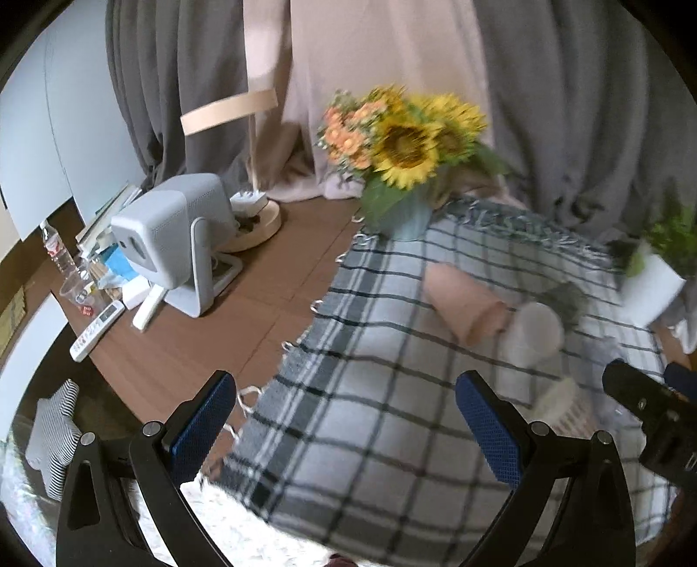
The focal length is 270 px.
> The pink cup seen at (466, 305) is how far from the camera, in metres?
0.282 m
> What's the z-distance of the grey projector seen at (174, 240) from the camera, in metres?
0.280 m
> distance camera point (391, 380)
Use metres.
0.286 m
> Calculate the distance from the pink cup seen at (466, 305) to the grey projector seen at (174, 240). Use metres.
0.361 m
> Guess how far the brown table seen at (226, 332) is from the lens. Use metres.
0.351 m
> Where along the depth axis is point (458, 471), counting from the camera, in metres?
0.206 m
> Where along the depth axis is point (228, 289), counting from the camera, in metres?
0.412 m
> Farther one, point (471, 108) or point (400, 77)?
point (400, 77)
